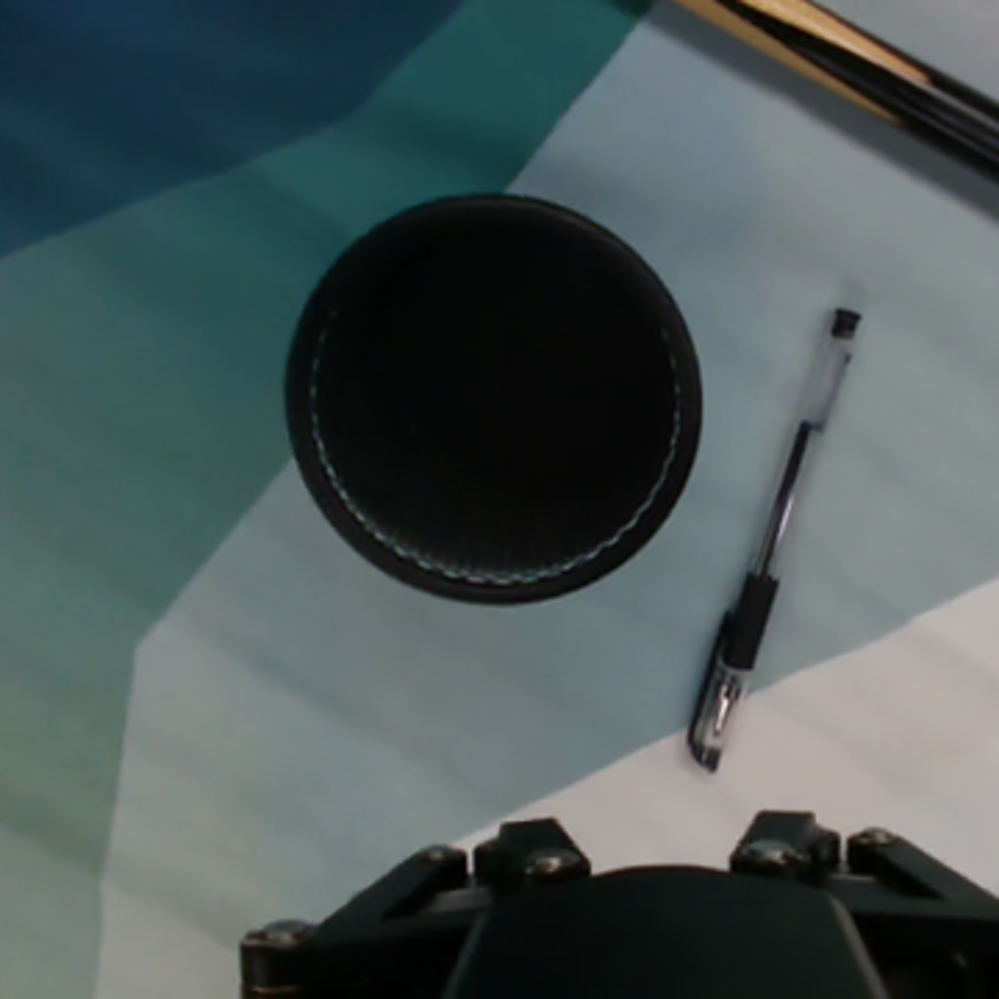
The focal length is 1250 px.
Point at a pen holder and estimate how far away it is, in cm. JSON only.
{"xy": [495, 373], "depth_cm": 36.5}
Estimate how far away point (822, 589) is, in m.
0.39
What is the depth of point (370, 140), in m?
0.35
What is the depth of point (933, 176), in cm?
36.3
